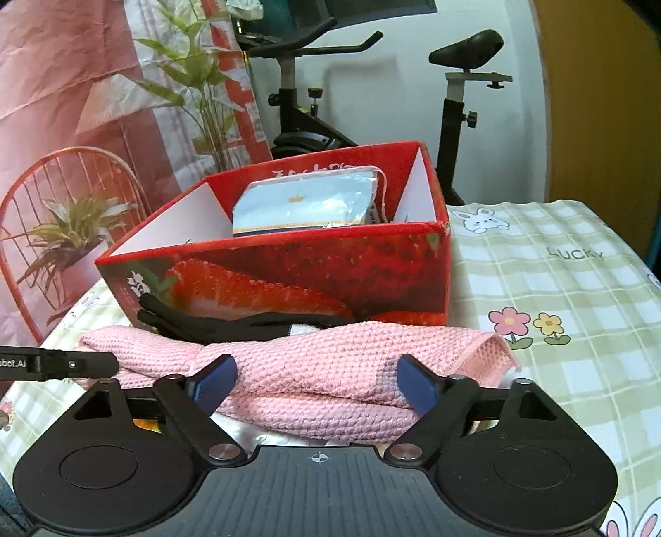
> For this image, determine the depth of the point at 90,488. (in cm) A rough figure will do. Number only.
4
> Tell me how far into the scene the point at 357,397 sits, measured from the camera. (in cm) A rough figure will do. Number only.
13
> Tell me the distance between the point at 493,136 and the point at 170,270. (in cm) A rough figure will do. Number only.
120
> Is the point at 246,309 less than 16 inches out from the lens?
yes
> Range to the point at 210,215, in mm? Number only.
408
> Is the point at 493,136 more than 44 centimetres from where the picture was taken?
yes
